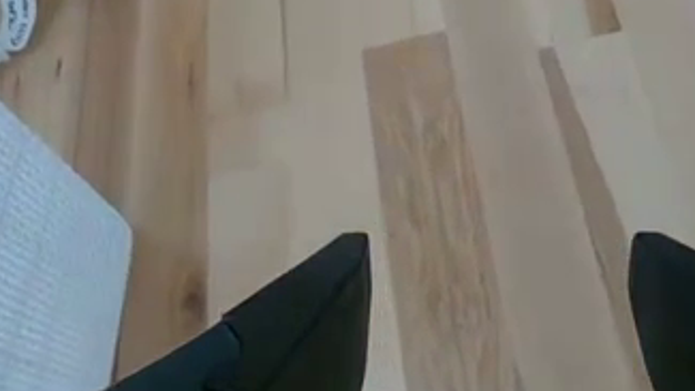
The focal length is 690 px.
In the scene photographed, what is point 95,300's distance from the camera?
0.321m

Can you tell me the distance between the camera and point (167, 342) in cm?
33.5

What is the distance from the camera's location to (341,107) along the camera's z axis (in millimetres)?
361

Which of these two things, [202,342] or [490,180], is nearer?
[202,342]

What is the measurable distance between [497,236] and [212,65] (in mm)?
191

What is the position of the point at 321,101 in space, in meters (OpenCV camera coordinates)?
(-0.012, -0.050, 0.366)

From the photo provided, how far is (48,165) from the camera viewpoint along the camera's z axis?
0.294 metres

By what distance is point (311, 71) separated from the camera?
1.235 ft

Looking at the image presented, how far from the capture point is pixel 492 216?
31.4cm

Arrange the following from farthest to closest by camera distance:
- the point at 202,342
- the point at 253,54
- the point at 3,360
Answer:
the point at 253,54 → the point at 3,360 → the point at 202,342

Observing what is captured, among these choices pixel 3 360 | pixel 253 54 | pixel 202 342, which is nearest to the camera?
pixel 202 342

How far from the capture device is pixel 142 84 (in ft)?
1.329

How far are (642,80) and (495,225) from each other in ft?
0.338

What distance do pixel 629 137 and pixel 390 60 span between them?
0.130 m

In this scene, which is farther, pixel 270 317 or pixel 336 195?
pixel 336 195

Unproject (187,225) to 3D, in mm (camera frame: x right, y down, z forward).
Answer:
(-78, 14, 358)

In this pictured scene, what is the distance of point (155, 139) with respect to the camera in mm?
386

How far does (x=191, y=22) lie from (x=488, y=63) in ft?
0.591

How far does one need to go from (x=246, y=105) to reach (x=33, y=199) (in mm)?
126

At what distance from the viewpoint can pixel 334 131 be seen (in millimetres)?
356

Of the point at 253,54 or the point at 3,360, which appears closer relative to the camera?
the point at 3,360

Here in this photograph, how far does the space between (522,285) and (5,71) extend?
0.334 metres

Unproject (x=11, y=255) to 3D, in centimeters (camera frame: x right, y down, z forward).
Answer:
(-12.1, 2.1, 27.0)
